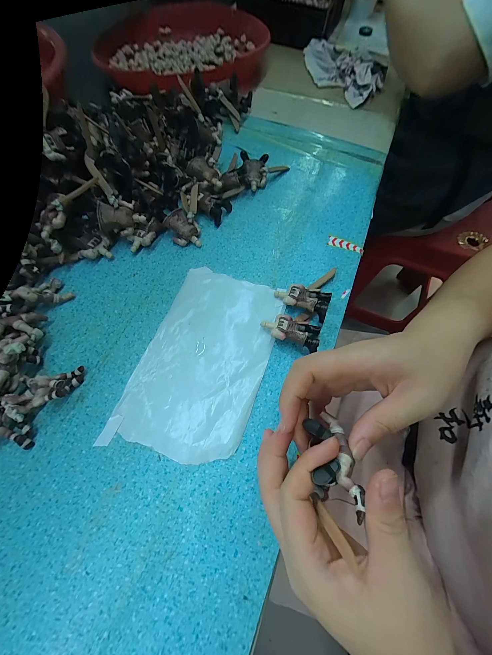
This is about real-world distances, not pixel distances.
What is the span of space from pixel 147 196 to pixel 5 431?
28.5 cm

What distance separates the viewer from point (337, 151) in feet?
1.334

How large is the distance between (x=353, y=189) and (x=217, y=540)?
1.466ft

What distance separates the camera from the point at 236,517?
196 mm

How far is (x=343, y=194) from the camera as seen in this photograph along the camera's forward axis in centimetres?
36.9

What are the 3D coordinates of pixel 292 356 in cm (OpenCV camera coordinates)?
(4.8, 3.2, 26.3)

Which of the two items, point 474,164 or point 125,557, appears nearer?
point 125,557

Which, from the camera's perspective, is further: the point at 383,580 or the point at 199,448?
the point at 199,448

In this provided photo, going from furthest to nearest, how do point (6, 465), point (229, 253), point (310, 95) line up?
1. point (310, 95)
2. point (229, 253)
3. point (6, 465)

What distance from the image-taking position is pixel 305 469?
14.5cm

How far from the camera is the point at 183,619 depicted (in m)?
0.167

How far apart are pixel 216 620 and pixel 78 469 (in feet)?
0.506

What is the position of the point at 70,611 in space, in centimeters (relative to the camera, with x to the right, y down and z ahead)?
(-12.4, 20.1, 16.3)

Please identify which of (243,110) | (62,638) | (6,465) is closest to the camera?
(62,638)

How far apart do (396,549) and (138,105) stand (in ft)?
1.788

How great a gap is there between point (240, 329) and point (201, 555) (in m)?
0.195

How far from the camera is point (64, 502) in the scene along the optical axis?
19.0 centimetres

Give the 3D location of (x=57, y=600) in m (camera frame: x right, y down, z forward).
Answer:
(-0.134, 0.195, 0.164)

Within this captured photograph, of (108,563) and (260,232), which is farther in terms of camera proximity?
(260,232)

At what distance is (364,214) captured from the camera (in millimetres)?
357

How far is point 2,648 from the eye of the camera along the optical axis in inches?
5.97

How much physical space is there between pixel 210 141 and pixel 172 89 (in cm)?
9.8

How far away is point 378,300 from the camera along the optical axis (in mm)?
1272
